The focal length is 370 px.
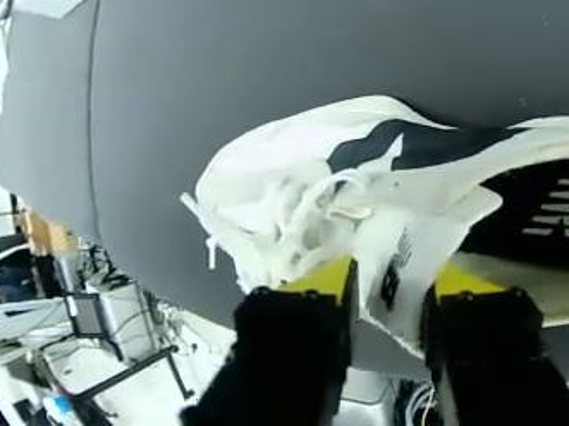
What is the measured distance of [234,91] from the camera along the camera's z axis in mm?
277

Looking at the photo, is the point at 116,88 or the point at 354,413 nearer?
the point at 116,88

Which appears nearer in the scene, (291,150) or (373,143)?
(373,143)

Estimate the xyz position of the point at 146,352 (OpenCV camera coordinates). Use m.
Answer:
(-0.788, 0.788, 1.796)

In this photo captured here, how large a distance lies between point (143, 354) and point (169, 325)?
24.5cm

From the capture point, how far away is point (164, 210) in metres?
0.361

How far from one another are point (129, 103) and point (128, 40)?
0.074m

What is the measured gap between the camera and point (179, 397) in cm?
200.6

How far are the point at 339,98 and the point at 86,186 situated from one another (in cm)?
41.3

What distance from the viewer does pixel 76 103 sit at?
463mm

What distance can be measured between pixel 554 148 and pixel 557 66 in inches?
3.74

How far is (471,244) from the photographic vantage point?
0.159m

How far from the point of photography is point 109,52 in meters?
0.388

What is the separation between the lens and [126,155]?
38.8 centimetres

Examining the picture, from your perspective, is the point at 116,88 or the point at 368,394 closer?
the point at 116,88

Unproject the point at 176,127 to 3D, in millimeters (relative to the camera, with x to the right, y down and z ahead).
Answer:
(-105, -74, 326)

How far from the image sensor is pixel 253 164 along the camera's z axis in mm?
209

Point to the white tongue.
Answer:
[387,239]
